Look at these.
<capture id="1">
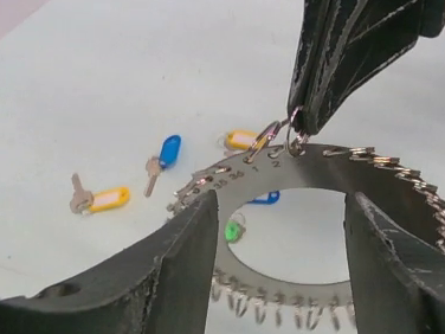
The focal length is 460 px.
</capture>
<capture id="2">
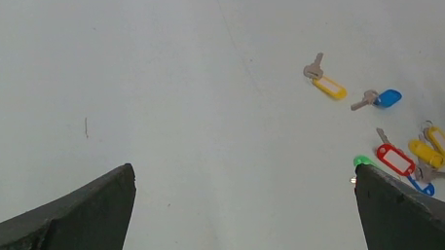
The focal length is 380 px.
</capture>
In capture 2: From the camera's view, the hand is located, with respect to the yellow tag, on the left.
